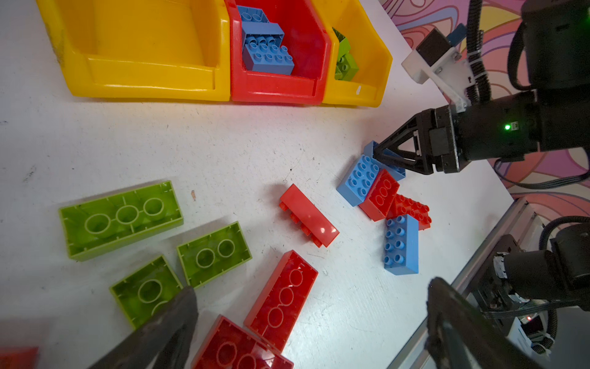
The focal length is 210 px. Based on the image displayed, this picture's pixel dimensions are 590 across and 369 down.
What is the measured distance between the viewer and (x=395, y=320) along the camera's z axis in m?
0.231

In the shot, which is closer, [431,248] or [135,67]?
[135,67]

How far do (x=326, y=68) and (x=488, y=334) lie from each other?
26.4 centimetres

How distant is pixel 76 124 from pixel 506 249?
2.022 ft

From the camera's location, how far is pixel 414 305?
0.250m

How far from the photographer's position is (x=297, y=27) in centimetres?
28.5

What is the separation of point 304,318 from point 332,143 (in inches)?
8.05

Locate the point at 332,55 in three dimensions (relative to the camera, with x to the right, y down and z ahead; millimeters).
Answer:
(43, -144, 254)

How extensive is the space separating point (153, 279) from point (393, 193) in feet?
0.882

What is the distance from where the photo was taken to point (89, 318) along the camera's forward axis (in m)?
0.134

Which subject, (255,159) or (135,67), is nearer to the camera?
(135,67)

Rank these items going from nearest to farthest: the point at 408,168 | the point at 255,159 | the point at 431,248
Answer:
the point at 255,159 → the point at 408,168 → the point at 431,248

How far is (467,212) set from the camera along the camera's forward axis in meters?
0.383

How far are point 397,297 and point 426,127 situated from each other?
18.6 cm

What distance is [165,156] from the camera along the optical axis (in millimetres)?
192

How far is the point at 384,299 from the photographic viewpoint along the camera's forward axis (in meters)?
0.235

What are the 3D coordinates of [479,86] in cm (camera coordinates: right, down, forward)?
(19.6, -9.5, 22.1)

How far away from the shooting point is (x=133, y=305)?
0.427 ft

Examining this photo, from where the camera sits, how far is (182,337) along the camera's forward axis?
8.0 cm

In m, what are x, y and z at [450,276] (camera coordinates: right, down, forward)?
(0.220, 0.129, 0.296)

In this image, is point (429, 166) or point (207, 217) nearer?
point (207, 217)

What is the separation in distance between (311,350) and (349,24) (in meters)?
0.436

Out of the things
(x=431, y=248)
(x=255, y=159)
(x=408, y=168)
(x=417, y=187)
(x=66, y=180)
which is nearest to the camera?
(x=66, y=180)
